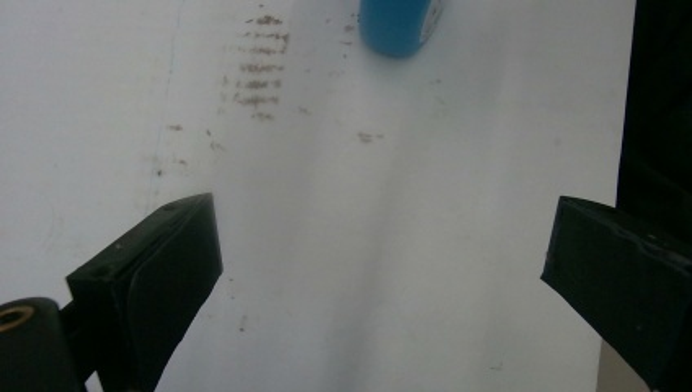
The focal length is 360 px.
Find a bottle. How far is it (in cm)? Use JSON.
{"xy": [397, 20], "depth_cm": 19.4}
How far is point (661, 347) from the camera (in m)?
0.061
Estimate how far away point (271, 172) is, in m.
0.231
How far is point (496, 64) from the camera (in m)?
0.231
